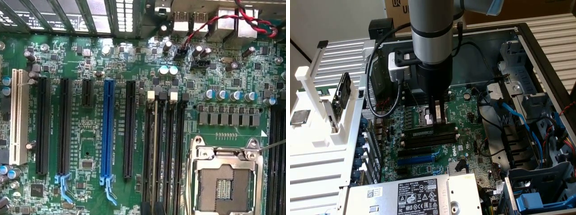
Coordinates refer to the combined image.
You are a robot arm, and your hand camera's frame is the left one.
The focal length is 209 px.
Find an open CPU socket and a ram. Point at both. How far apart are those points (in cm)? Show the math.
Open CPU socket: at (226, 186), depth ≈ 20.6 cm
Ram: at (154, 154), depth ≈ 19.9 cm
Difference in the image plane ≈ 8.0 cm
Depth difference = 20.6 - 19.9 = 0.7 cm
Distance = √(difference in the image plane² + depth difference²) = √(8.0² + 0.7²) = 8.0 cm
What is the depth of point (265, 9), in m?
0.178
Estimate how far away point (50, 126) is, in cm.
20.1
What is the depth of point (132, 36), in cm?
20.0
